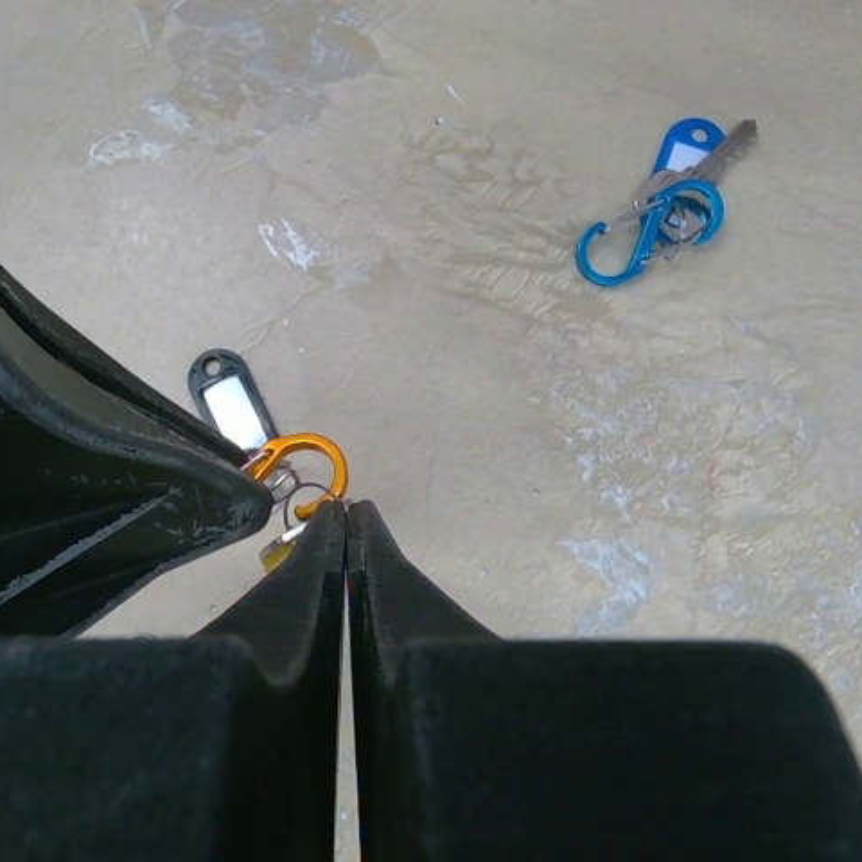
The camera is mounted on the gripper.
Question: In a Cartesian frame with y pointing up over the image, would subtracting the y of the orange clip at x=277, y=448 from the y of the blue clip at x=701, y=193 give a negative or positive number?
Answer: positive

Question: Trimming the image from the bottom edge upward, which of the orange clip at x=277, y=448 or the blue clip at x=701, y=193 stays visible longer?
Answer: the blue clip

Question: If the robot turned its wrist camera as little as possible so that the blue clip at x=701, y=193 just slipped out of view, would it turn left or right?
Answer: left

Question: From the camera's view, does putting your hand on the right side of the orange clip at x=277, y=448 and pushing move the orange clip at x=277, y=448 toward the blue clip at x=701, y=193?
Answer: no

